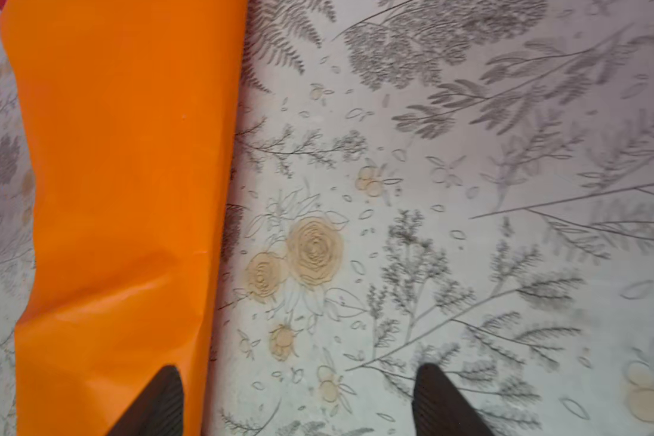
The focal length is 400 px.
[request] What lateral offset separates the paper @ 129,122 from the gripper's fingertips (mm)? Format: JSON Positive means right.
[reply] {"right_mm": -120}
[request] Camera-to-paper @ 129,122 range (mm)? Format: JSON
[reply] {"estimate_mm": 295}
